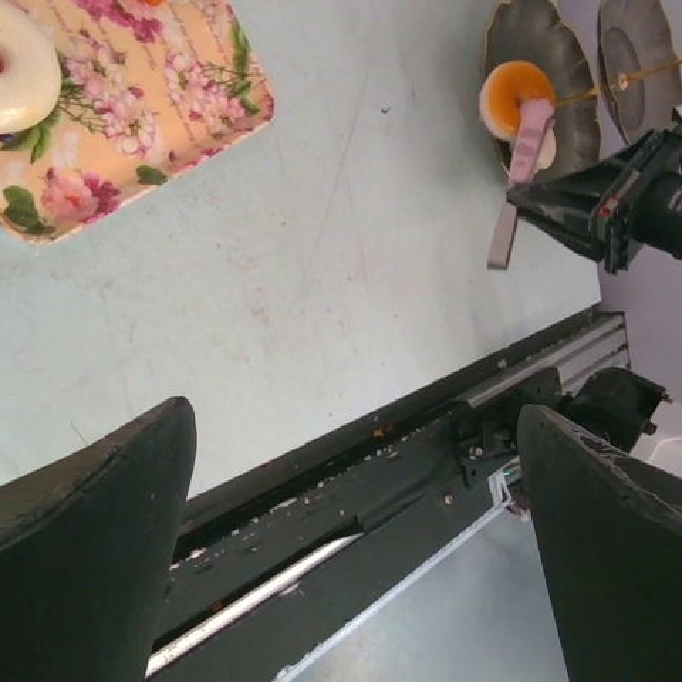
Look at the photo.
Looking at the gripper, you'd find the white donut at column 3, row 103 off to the left in this shot.
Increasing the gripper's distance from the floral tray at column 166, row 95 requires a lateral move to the right.
